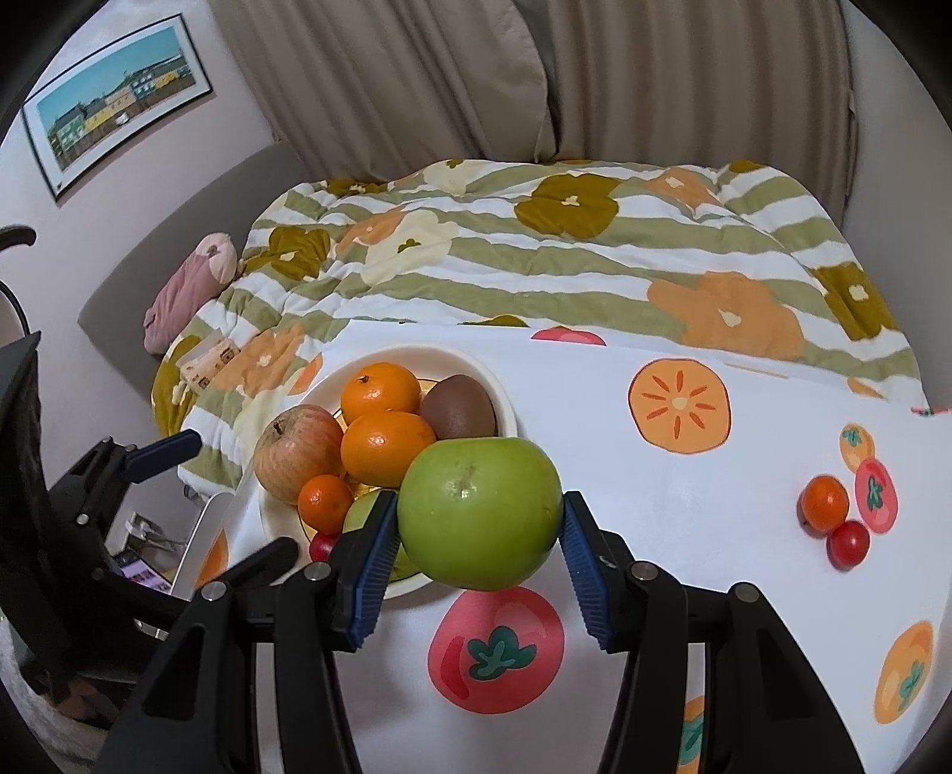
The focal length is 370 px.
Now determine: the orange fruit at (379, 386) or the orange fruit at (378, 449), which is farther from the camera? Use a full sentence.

Of the orange fruit at (379, 386) and the orange fruit at (378, 449), the camera is farther from the orange fruit at (379, 386).

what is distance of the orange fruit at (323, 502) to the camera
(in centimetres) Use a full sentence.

From where the picture was taken, the orange fruit at (323, 502) is about 20.1 cm away.

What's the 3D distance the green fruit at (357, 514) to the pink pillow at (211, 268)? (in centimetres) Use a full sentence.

The real-world distance between the green fruit at (357, 514) and the pink pillow at (211, 268) is approximately 96.9 cm.

